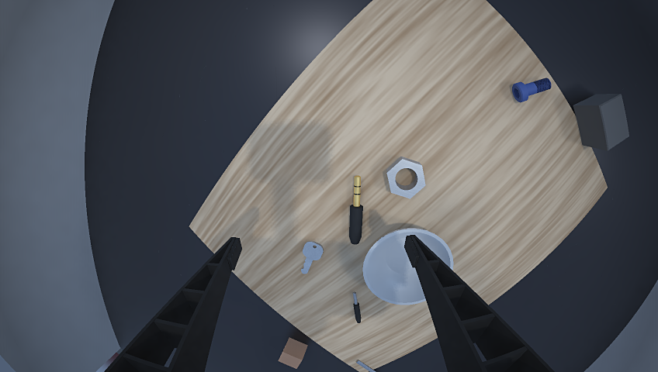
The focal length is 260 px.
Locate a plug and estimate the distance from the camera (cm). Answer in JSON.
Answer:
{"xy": [356, 214], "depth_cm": 24.1}

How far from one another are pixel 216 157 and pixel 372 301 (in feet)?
0.810

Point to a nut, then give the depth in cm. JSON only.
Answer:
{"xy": [411, 187], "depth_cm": 22.4}

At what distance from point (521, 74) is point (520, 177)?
0.104 metres

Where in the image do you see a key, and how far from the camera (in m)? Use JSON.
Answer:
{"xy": [311, 254], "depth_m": 0.274}

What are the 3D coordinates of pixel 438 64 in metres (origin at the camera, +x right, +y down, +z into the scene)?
(0.100, -0.111, 0.201)

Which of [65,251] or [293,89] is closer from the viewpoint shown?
[293,89]

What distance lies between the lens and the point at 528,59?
0.578 feet

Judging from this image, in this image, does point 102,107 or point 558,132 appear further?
point 102,107

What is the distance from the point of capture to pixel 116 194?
1.106ft

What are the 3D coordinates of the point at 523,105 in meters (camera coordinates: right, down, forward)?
(0.190, -0.079, 0.190)

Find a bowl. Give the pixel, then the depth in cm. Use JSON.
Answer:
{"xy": [396, 268], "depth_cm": 25.6}

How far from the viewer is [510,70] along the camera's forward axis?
0.185 meters

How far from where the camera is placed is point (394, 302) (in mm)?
238

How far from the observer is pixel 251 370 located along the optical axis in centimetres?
38.0

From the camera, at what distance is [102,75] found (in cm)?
28.6

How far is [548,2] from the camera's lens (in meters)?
0.149

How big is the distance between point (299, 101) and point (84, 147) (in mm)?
465

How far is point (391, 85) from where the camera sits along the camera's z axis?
0.216 metres

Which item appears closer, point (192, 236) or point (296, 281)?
point (296, 281)

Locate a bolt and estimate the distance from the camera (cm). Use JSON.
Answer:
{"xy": [530, 89], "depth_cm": 17.2}

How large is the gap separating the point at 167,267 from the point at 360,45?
16.51 inches

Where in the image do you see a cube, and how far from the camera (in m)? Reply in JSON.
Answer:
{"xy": [292, 353], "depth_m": 0.301}
